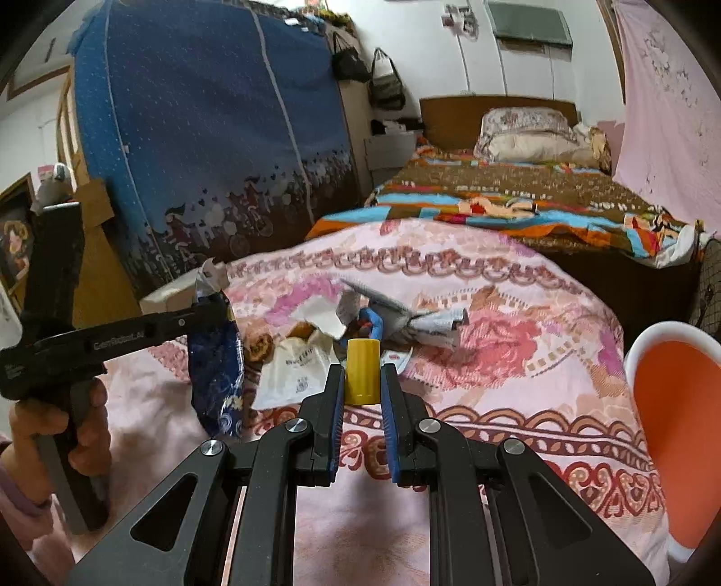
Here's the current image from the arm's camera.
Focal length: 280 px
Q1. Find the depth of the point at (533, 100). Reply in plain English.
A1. 1.466m from the camera.

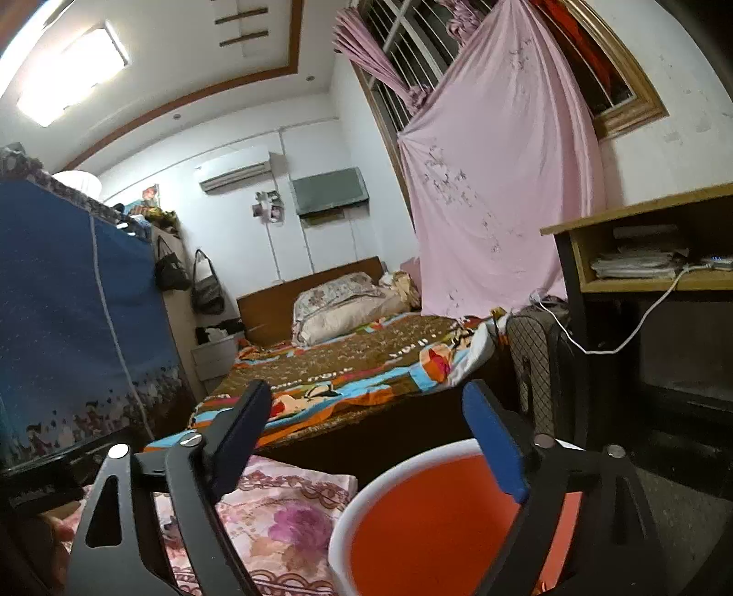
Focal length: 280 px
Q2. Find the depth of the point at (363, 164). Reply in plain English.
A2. 2.484m from the camera.

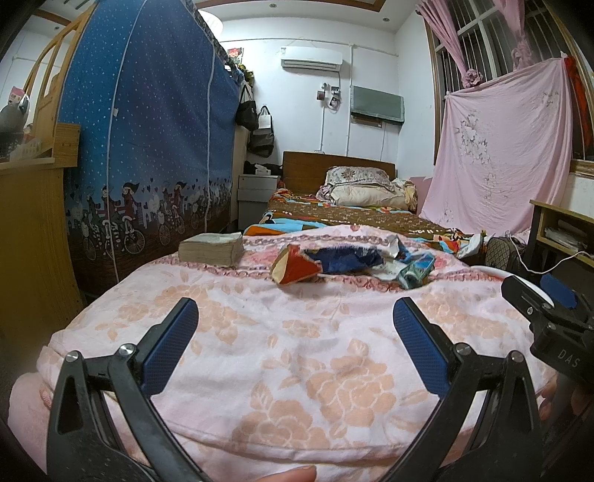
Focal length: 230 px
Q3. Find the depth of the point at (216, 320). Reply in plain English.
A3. 0.184m from the camera.

